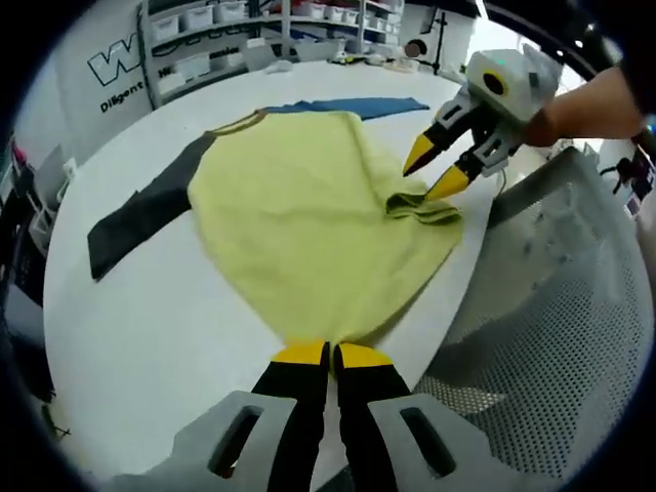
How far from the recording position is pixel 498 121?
5.57 inches

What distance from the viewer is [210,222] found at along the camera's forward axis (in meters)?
0.19

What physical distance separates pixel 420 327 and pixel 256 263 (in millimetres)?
142

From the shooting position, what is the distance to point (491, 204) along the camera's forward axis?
0.25 metres

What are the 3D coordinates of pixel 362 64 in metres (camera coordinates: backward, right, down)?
(-1.062, 0.199, -1.199)

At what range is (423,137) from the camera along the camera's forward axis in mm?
190

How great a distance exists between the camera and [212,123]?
369 mm

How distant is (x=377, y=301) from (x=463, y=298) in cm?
8.4

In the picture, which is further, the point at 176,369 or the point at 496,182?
the point at 496,182

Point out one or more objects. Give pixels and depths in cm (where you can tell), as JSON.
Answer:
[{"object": "yellow shirt", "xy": [308, 220], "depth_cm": 20.3}, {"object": "white table", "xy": [144, 327]}, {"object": "mesh chair", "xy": [558, 338]}]

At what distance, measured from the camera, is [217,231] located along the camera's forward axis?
18.9 cm

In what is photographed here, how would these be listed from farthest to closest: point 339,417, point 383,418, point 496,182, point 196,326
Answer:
point 496,182 → point 196,326 → point 339,417 → point 383,418

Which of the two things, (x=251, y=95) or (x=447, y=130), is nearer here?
(x=447, y=130)

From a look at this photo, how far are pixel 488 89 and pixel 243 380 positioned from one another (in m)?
0.33

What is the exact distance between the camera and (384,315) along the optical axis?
15.2cm

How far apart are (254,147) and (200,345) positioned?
10.71 inches

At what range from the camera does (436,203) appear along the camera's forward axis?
0.743 feet

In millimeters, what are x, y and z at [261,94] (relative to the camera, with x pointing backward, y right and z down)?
(-486, -199, -426)
